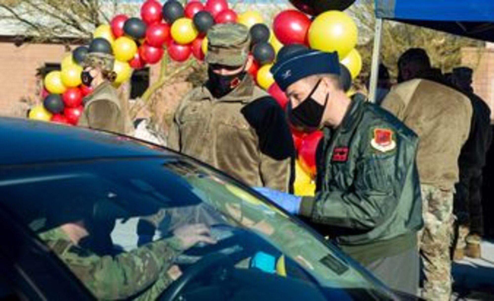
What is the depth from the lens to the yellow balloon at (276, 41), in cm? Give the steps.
Edge pixels: (270, 30), (282, 46)
Physical span parallel to the image plane ≈ 17.4 cm
Span in the image = √((282 − 270)² + (46 − 30)²) = 20 px
Focal length ≈ 730 px
Depth = focal length × physical span ÷ span in the image = 730 × 17.4 ÷ 20 = 635.1 cm
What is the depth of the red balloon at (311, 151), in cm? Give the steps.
Edge pixels: (320, 130), (312, 177)
Physical span parallel to the image plane ≈ 34.8 cm
Span in the image = √((320 − 312)² + (177 − 130)²) = 48 px
Depth = focal length × physical span ÷ span in the image = 730 × 34.8 ÷ 48 = 529.2 cm
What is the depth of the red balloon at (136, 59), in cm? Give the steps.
Edge pixels: (135, 54), (142, 67)
Physical span parallel to the image plane ≈ 16.1 cm
Span in the image = √((142 − 135)² + (67 − 54)²) = 15 px
Depth = focal length × physical span ÷ span in the image = 730 × 16.1 ÷ 15 = 783.5 cm
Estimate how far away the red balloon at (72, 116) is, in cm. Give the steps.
Edge pixels: (63, 111), (82, 111)
Physical span parallel to the image plane ≈ 19.4 cm
Span in the image = 82 − 63 = 19 px
Depth = focal length × physical span ÷ span in the image = 730 × 19.4 ÷ 19 = 745.4 cm
